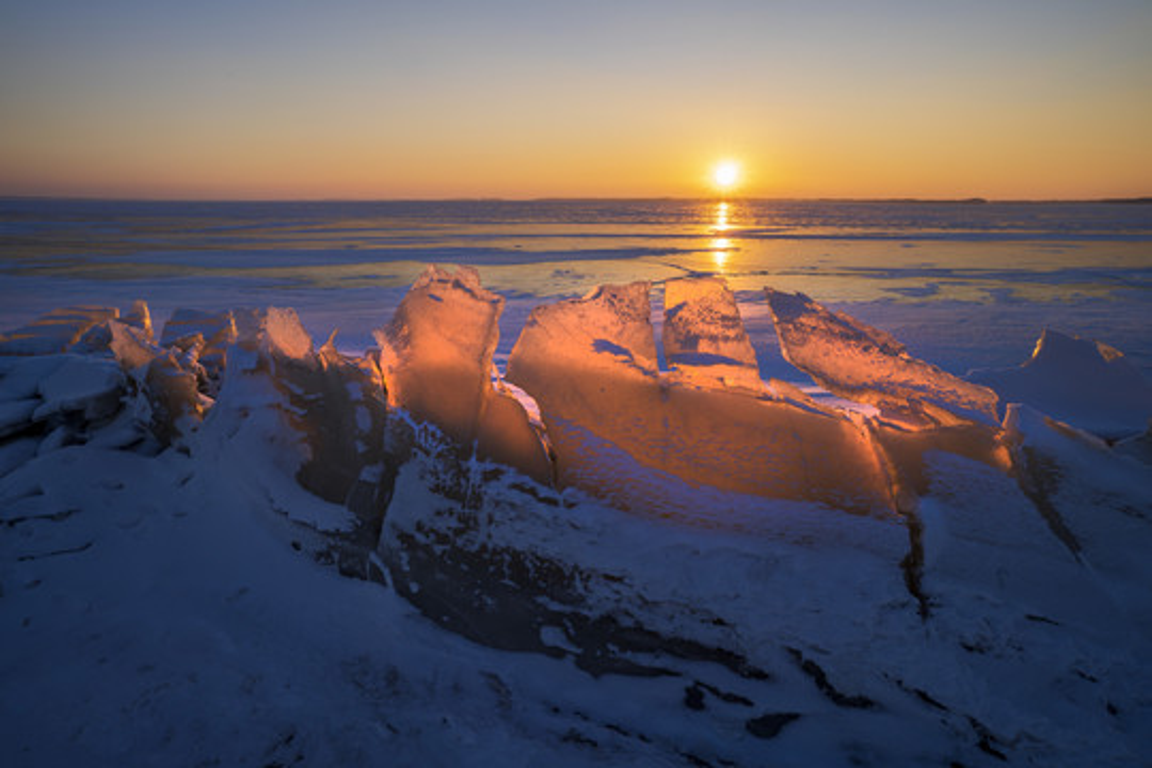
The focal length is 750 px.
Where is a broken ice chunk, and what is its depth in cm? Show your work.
Pixel: (675, 421)
Edge pixels: (513, 357), (888, 506)
Size in pixels = sqrt((888 - 513)**2 + (506 - 357)**2) = 404 px
Real size ~ 120.0 cm
Distance from the camera = focal length * real size / size in pixels = 750 * 120.0 / 404 = 222.8 cm
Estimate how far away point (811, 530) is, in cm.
189.9
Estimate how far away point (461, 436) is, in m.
2.238
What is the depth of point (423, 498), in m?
2.122
